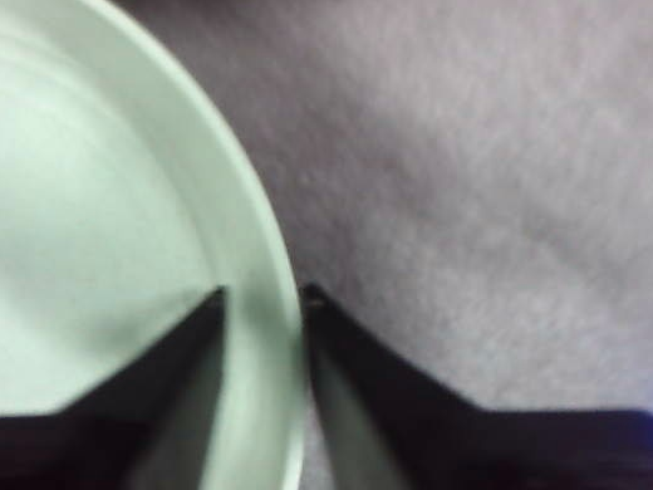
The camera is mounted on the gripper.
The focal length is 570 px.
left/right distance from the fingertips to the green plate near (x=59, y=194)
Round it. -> 0.05 meters to the left.
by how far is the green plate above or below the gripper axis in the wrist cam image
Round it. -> 0.02 meters up.
